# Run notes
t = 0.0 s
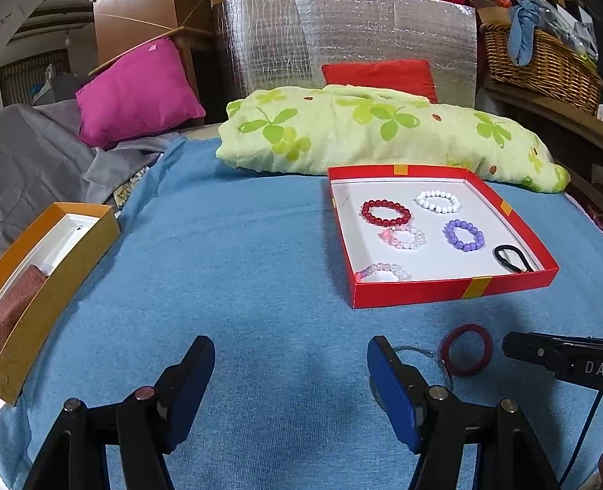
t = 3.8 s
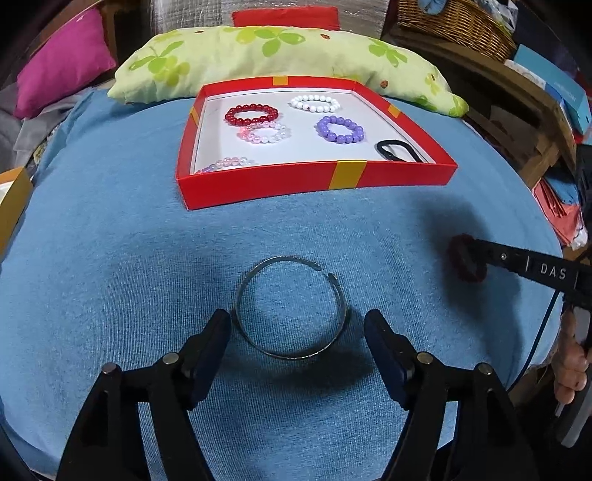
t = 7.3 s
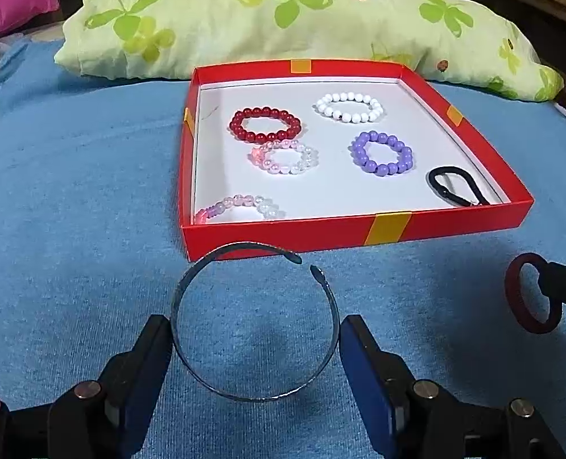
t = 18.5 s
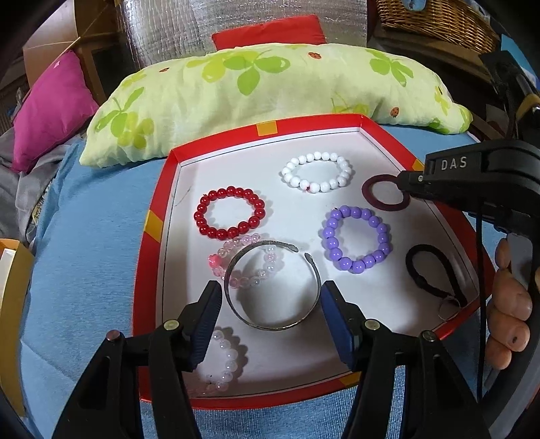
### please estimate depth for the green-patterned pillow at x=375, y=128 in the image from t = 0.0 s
~422 mm.

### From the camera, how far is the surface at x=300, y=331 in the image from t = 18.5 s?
~118 mm.

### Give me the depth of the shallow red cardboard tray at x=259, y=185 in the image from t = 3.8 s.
~155 mm.

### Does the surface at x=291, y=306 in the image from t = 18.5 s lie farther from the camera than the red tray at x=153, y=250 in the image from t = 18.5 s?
No.

